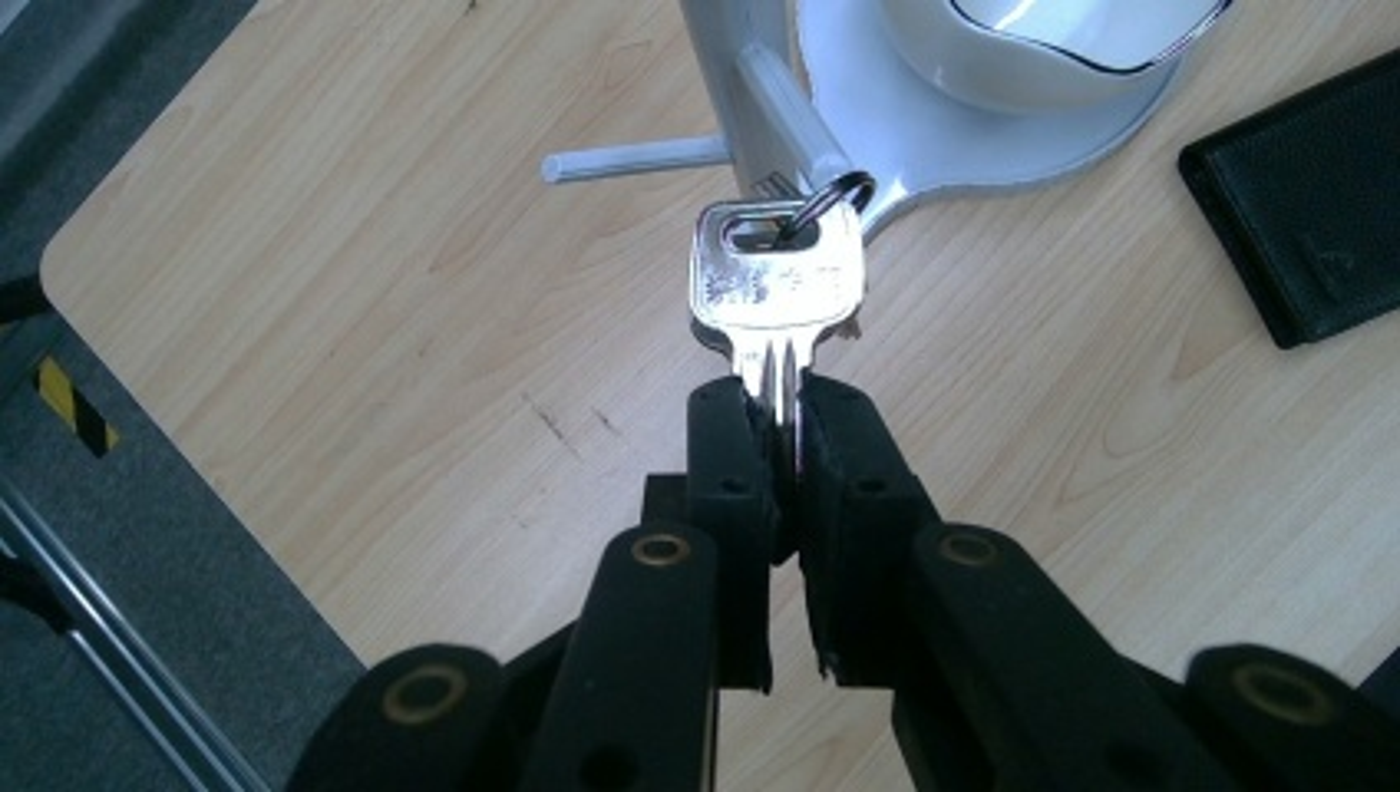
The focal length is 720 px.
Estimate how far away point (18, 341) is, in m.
1.155
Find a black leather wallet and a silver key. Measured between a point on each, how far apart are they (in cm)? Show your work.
Black leather wallet: pixel (1289, 173), depth ~ 28.6 cm
Silver key: pixel (774, 295), depth ~ 10.3 cm
Difference in the image plane ~ 23.8 cm
Depth difference = 28.6 - 10.3 = 18.3 cm
Straight-line distance = sqrt(difference in the image plane**2 + depth difference**2) = sqrt(23.8**2 + 18.3**2) = 30.0 cm
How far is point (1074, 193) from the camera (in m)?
0.312
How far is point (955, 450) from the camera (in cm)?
31.2
